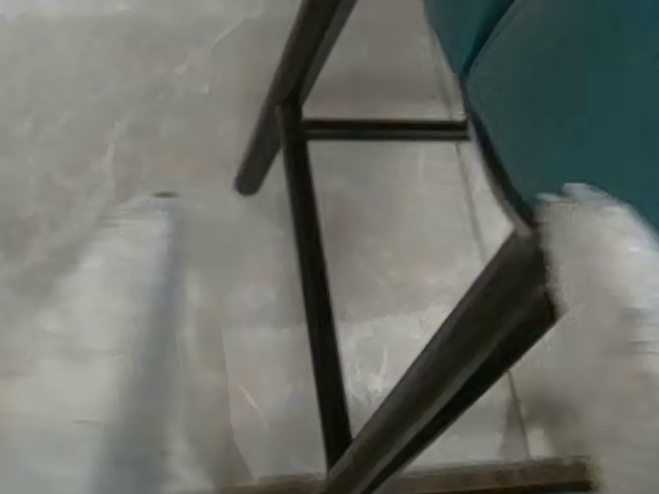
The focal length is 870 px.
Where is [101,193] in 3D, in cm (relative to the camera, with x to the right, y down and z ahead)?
(-22.8, -5.4, 85.6)

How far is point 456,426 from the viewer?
820 mm

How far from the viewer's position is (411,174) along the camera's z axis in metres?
0.938

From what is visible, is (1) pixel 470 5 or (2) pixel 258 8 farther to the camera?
(2) pixel 258 8

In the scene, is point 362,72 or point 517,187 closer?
point 517,187

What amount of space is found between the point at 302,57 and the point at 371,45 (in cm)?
34.9

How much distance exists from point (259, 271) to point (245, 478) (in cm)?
20.3

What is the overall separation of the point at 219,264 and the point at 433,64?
1.195 feet

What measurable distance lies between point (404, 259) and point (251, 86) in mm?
256

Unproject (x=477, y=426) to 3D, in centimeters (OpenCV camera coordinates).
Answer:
(14.0, 17.1, 82.3)

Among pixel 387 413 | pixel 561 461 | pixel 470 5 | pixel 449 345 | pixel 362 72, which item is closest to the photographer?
pixel 470 5

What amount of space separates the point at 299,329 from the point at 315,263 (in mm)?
193

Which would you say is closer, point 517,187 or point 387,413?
point 517,187

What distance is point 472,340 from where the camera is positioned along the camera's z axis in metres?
0.407

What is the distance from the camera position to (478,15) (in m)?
0.267

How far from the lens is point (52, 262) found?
810 mm

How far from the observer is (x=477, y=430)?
821 millimetres

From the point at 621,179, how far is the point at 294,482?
1.933 feet

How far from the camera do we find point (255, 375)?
2.637 ft

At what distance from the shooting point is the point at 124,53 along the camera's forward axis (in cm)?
93.6

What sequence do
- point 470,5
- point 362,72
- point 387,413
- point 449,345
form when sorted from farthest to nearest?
point 362,72 → point 387,413 → point 449,345 → point 470,5

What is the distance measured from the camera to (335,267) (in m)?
0.869

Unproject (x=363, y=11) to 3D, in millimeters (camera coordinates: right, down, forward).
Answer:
(39, -279, 1030)
